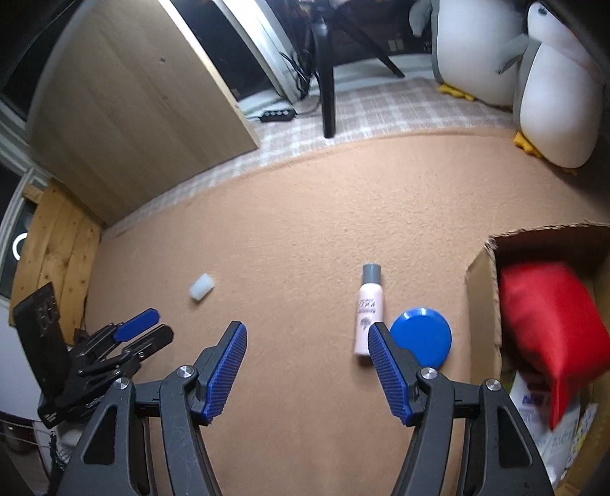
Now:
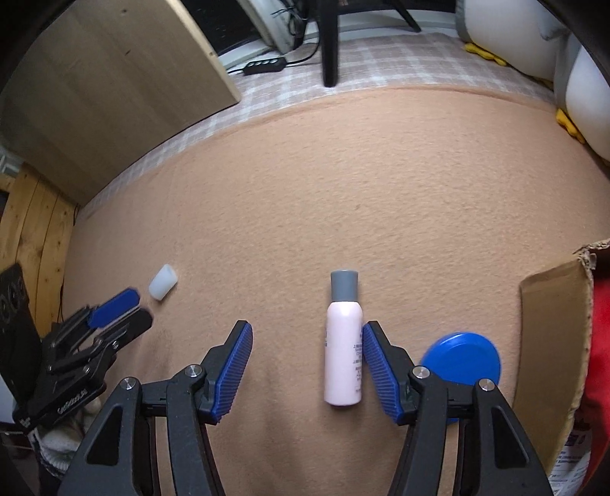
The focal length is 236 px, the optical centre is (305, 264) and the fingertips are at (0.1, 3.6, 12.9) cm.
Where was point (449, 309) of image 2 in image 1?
[409, 294]
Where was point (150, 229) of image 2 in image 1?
[187, 247]
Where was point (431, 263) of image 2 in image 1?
[395, 264]
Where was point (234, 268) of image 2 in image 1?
[260, 274]
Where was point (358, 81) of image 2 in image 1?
[351, 133]
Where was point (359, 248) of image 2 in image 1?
[347, 257]
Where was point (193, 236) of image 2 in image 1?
[227, 252]
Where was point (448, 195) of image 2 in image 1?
[410, 218]
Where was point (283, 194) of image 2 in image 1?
[296, 222]
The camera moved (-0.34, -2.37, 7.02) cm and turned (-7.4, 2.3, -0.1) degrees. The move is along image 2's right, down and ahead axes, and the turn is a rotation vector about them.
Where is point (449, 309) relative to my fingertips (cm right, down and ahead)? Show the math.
Same point in image 1: (409, 294)
Lens distortion: too large to triangulate
Estimated depth: about 11.4 cm
Right of the camera: about 8.1 cm
Down from the camera: about 2.6 cm
Offset = (right, down, depth) - fingertips = (8.1, 2.6, 11.4) - (0.1, 3.6, 12.9) = (8.0, -1.0, -1.5) cm
Is that point where the fingertips would close? no
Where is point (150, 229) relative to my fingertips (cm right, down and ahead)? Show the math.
Same point in image 1: (187, 247)
Lens distortion: too large to triangulate
Estimated depth: about 22.6 cm
Right of the camera: about -17.8 cm
Down from the camera: about -3.9 cm
Offset = (right, down, depth) - fingertips = (-17.8, -3.9, 22.6) - (0.1, 3.6, 12.9) = (-17.9, -7.5, 9.7) cm
Is that point where the fingertips would close? no
